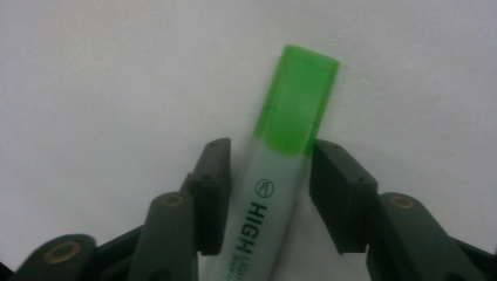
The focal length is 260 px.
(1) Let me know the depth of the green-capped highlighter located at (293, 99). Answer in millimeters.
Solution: 101 mm
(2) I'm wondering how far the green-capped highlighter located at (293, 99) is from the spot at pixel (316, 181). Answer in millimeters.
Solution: 34 mm
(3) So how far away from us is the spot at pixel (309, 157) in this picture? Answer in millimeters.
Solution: 92 mm
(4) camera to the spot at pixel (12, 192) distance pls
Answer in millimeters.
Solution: 114 mm
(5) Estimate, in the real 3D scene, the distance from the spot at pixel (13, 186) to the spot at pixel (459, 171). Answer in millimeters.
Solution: 196 mm
